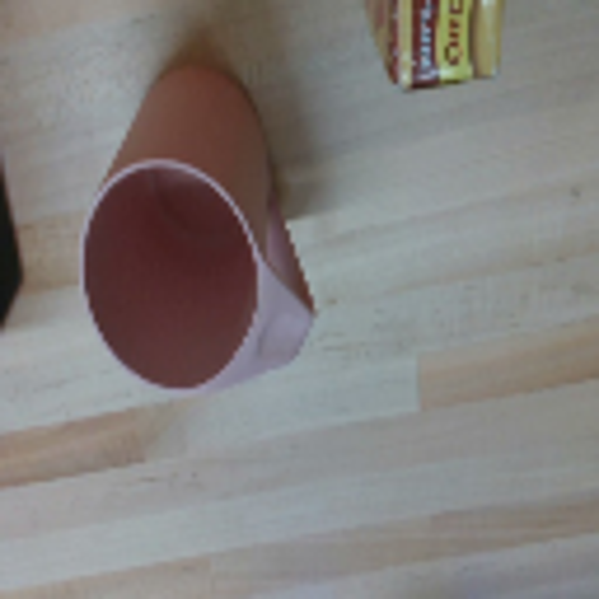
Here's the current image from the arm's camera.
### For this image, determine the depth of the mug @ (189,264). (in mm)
342 mm.

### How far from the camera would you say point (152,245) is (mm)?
329 mm.

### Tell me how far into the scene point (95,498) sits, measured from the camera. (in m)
0.429 m.

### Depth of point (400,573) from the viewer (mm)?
454 mm.

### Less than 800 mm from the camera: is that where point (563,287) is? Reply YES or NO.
YES.

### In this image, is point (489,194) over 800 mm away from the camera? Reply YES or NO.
NO.

